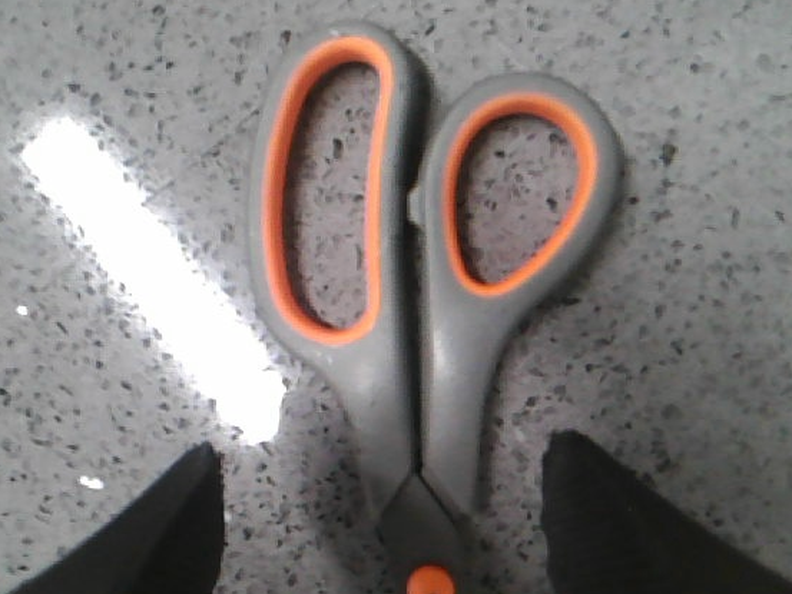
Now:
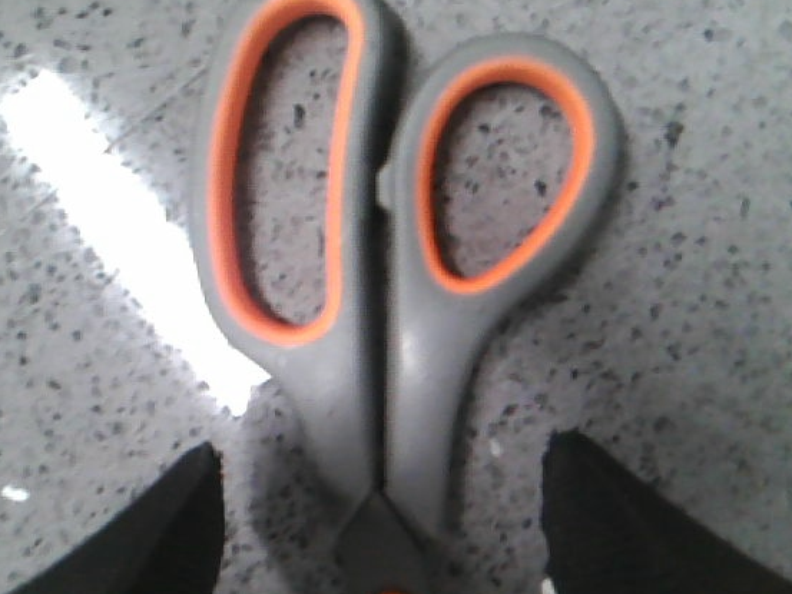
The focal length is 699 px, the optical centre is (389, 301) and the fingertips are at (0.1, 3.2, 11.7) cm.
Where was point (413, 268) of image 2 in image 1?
[441, 274]
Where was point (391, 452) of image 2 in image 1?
[427, 438]
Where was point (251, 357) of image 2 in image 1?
[301, 356]
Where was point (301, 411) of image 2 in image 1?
[345, 403]
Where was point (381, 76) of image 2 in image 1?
[409, 112]
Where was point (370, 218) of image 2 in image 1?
[402, 234]
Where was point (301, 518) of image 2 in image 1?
[347, 501]
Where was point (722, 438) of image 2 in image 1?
[724, 423]
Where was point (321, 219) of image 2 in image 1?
[359, 236]
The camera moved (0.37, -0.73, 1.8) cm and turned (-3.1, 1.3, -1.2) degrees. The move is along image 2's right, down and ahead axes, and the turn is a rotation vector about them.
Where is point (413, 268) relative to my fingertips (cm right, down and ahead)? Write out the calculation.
In image 1: (441, 274)
Lens distortion: small
Corrected for the turn = (441, 274) rotated by (3.1, -1.3, 1.2) degrees = (426, 237)
Disparity in y = 237 - 268 = -31 px
Pixels from centre = 237 - 301 = -64 px
Depth = (focal length * move down - pixels from centre * move ahead) / disparity = (699 * (-0.73) - (-64) * 1.8) / (-31) = (-510.27 - (-115.2)) / (-31) = -395.07 / (-31) = 12.7 cm
Right of the camera = (x - centre x) * depth / focal length = (413 - 389) * 12.7 / 699 = 0.4 cm
Down from the camera = (y - centre y) * depth / focal length = (268 - 301) * 12.7 / 699 = -0.6 cm
From the fingertips = (right, down, depth) - fingertips = (0.4, -0.6, 12.7) - (0.1, 3.2, 11.7) = (0.3, -3.8, 1.0) cm
Between the fingers? no
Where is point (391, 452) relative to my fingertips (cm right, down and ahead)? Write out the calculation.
In image 1: (427, 438)
Lens distortion: small
Corrected for the turn = (427, 438) rotated by (3.1, -1.3, 1.2) degrees = (408, 400)
Disparity in y = 400 - 452 = -52 px
Pixels from centre = 400 - 301 = 99 px
Depth = (focal length * move down - pixels from centre * move ahead) / disparity = (699 * (-0.73) - 99 * 1.8) / (-52) = (-510.27 - 178.2) / (-52) = -688.47 / (-52) = 13.2 cm
Right of the camera = (x - centre x) * depth / focal length = (391 - 389) * 13.2 / 699 = 0.0 cm
Down from the camera = (y - centre y) * depth / focal length = (452 - 301) * 13.2 / 699 = 2.9 cm
From the fingertips = (right, down, depth) - fingertips = (0.0, 2.9, 13.2) - (0.1, 3.2, 11.7) = (-0.1, -0.3, 1.5) cm
Between the fingers? no
